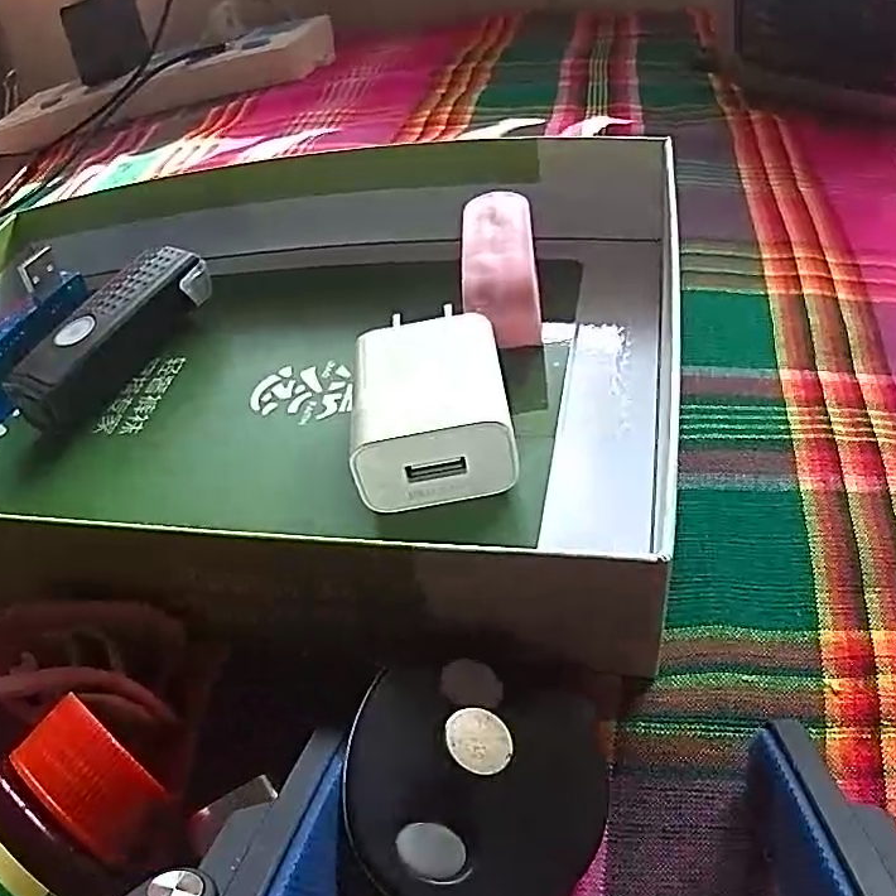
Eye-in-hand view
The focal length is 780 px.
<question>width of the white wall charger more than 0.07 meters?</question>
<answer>no</answer>
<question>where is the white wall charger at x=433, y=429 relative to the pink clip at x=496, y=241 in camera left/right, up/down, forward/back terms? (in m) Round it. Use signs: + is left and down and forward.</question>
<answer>+0.01, +0.05, -0.04</answer>
